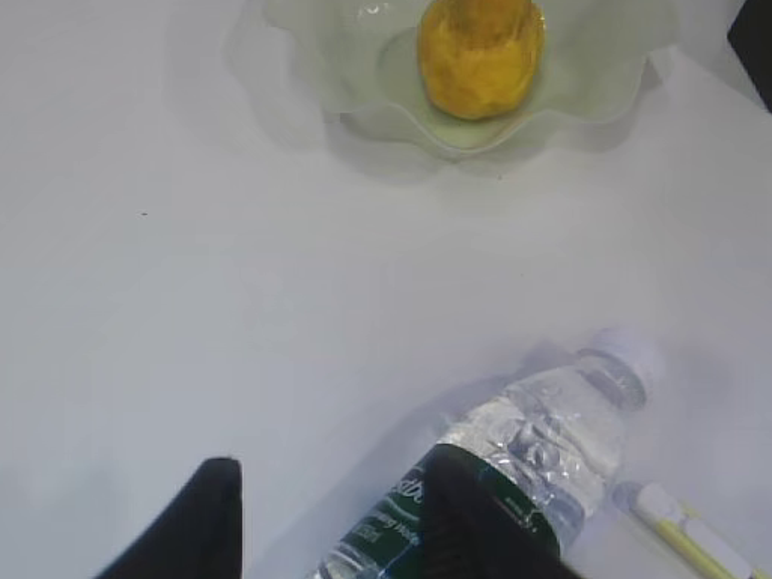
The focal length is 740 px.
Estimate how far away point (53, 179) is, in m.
0.406
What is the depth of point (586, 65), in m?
0.428
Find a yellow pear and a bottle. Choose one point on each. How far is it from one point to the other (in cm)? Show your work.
Yellow pear: pixel (482, 30), depth: about 37.5 cm
Bottle: pixel (542, 444), depth: about 27.2 cm
Offset across the image: about 19.1 cm
Depth offset = 37.5 - 27.2 = 10.3 cm
Total distance = sqrt(offset across the image^2 + depth offset^2) = sqrt(19.1^2 + 10.3^2) = 21.7 cm
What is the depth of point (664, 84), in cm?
44.2
